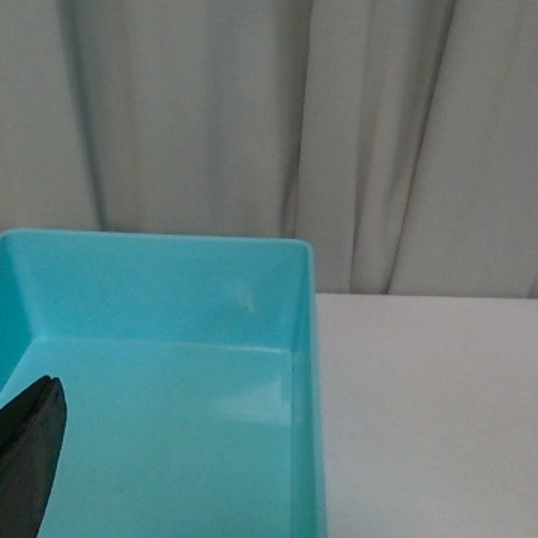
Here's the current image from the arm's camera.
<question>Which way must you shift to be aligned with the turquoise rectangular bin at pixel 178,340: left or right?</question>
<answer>Left</answer>
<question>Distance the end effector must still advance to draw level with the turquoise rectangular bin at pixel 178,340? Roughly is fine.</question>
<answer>13 in</answer>
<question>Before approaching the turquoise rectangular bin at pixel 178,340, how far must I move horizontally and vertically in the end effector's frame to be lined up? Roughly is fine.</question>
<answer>Left 2 in; down 10 in</answer>
